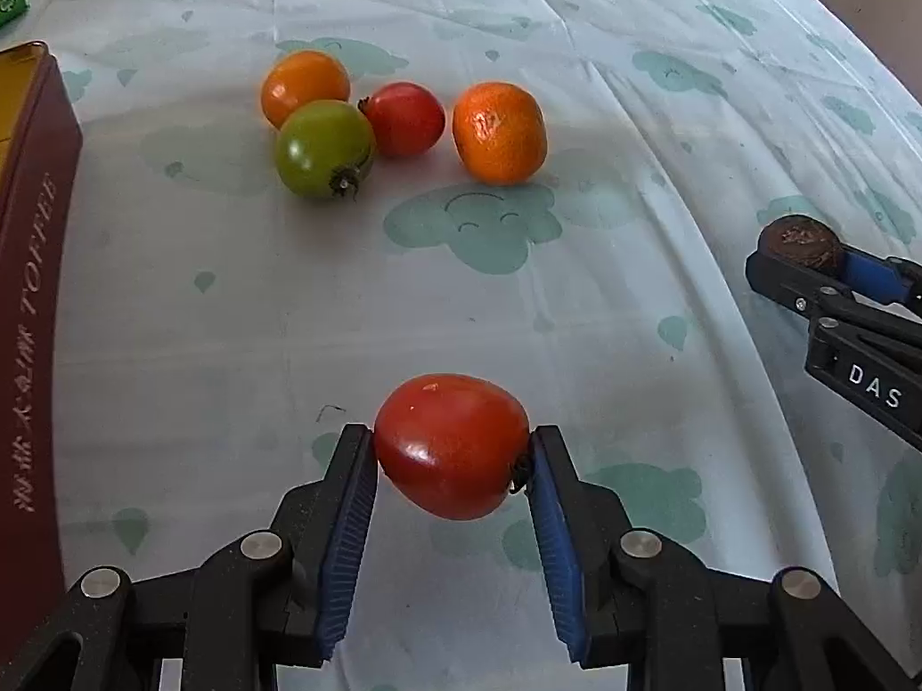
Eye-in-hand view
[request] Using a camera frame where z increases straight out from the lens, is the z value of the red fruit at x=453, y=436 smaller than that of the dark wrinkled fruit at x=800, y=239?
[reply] Yes
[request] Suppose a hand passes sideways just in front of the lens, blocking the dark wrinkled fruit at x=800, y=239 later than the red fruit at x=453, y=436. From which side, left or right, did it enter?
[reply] Left
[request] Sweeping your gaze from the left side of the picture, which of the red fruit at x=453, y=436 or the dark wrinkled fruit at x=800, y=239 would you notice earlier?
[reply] The red fruit
